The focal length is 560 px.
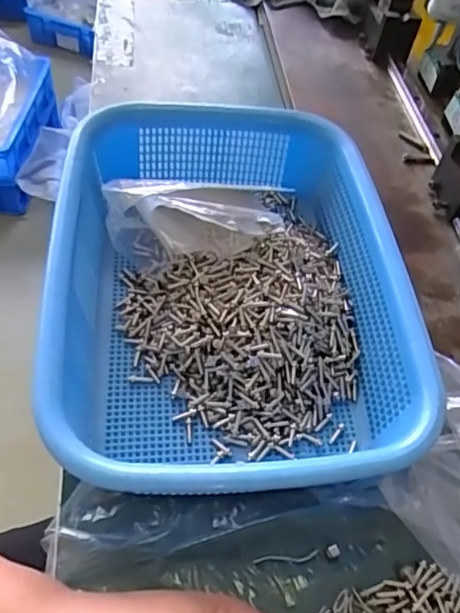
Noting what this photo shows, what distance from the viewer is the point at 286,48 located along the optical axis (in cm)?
59.2

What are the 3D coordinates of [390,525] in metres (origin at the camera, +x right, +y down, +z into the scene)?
(0.089, 0.121, 0.309)

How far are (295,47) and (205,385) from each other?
415 millimetres

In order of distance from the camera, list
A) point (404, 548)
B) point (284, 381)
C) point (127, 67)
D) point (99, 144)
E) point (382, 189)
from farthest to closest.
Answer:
point (127, 67) → point (382, 189) → point (99, 144) → point (284, 381) → point (404, 548)

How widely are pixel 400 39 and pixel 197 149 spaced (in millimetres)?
279

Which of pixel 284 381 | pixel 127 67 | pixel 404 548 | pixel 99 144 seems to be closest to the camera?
pixel 404 548

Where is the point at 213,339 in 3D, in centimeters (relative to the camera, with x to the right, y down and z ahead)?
(-1.0, 2.1, 35.8)

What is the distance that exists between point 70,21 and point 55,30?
5.9 centimetres

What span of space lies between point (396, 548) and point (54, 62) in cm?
212.4

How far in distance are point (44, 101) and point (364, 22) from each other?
123.5 centimetres

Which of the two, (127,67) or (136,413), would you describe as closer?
(136,413)

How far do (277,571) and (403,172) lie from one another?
340 millimetres

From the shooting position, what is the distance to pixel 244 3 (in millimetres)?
674

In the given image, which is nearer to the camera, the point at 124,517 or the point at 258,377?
the point at 124,517

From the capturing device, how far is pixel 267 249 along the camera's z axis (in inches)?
15.64

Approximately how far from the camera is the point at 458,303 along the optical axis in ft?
1.311

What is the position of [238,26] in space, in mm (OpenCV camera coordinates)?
(11, -330, 647)

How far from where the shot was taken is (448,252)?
43.0 cm

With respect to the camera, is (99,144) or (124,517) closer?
(124,517)

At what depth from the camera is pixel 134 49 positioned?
2.005 feet

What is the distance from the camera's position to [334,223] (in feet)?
1.401

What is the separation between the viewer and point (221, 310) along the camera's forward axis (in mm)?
365

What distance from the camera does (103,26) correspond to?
638 millimetres
